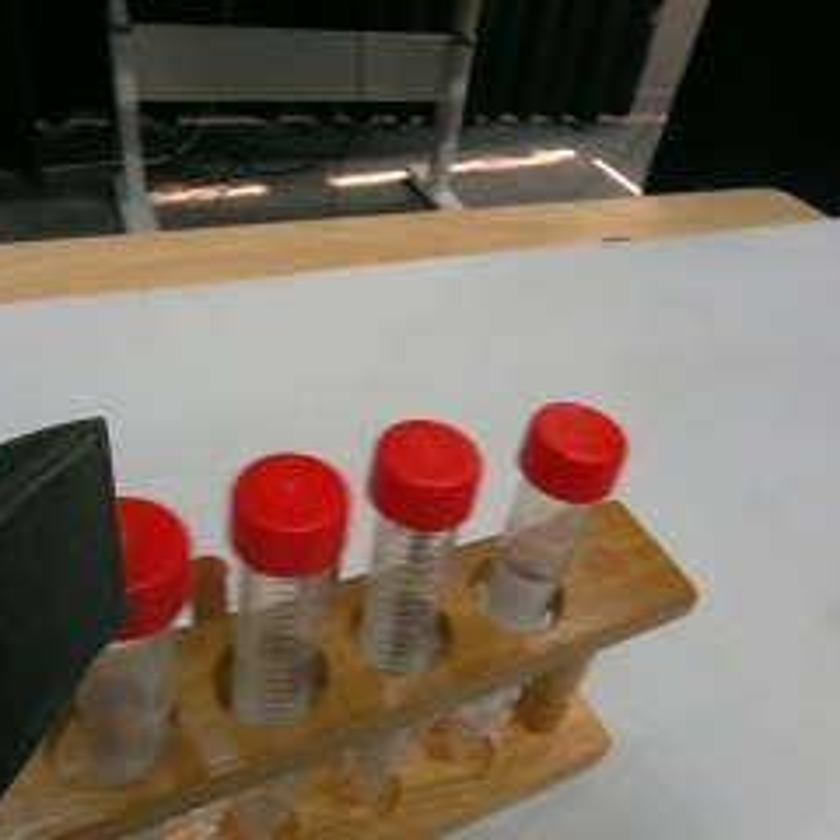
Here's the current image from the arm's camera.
Input: If this photo were flipped horizontally, which side would the wooden rack near 628,589 be on, left or right?
Output: left
Input: Going by the picture, should the red cap near 288,502 be shifted left or right to make it more off-centre?
Output: left
Input: Suppose two copies of the wooden rack near 628,589 slid sideways at the same speed in opposite directions. Which way, right or left, is the one that exits the photo last going?
Output: left
